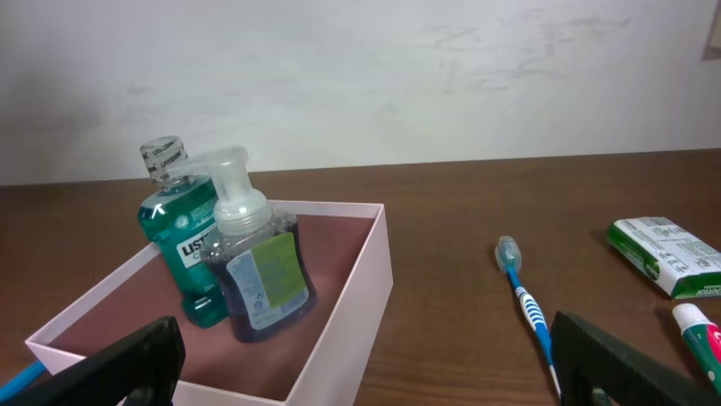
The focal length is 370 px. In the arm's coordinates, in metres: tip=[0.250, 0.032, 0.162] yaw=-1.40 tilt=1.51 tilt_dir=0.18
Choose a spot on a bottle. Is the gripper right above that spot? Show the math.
Bottle: at (176, 220)
Going straight down, the gripper lands: below the image
Gap right in the image ≈ -0.156 m
Gap up in the image ≈ 0.184 m
Image right, in the arm's axes = (cos(yaw), sin(yaw)) = (cos(-1.40), sin(-1.40)) = (0.170, -0.985)
Image up, in the arm's axes = (-sin(yaw), cos(yaw)) = (0.985, 0.170)
Move = gap right × image right + gap up × image up = -0.156 × (0.170, -0.985) + 0.184 × (0.985, 0.170) = (0.155, 0.185) m
Target = tip + move = (0.250, 0.032) + (0.155, 0.185) = (0.405, 0.217) m
Distance to move = √(0.155² + 0.185²) = 0.241 m
Lined up (within 0.02 m)? 0.241 ≥ 0.02, so no
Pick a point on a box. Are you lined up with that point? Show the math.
Box: at (674, 258)
Going straight down, the gripper lands: below the image
Gap right in the image ≈ 0.249 m
Gap up in the image ≈ 0.181 m
Image right, in the arm's axes = (cos(yaw), sin(yaw)) = (cos(-1.40), sin(-1.40)) = (0.170, -0.985)
Image up, in the arm's axes = (-sin(yaw), cos(yaw)) = (0.985, 0.170)
Move = gap right × image right + gap up × image up = 0.249 × (0.170, -0.985) + 0.181 × (0.985, 0.170) = (0.221, -0.214) m
Target = tip + move = (0.250, 0.032) + (0.221, -0.214) = (0.471, -0.182) m
Distance to move = √(0.221² + (-0.214)²) = 0.308 m
Lined up (within 0.02 m)? 0.308 ≥ 0.02, so no
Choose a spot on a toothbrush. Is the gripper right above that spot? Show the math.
Toothbrush: at (507, 248)
Going straight down, the gripper lands: below the image
Gap right in the image ≈ 0.128 m
Gap up in the image ≈ 0.229 m
Image right, in the arm's axes = (cos(yaw), sin(yaw)) = (cos(-1.40), sin(-1.40)) = (0.170, -0.985)
Image up, in the arm's axes = (-sin(yaw), cos(yaw)) = (0.985, 0.170)
Move = gap right × image right + gap up × image up = 0.128 × (0.170, -0.985) + 0.229 × (0.985, 0.170) = (0.247, -0.087) m
Target = tip + move = (0.250, 0.032) + (0.247, -0.087) = (0.497, -0.055) m
Distance to move = √(0.247² + (-0.087)²) = 0.262 m
Lined up (within 0.02 m)? 0.262 ≥ 0.02, so no
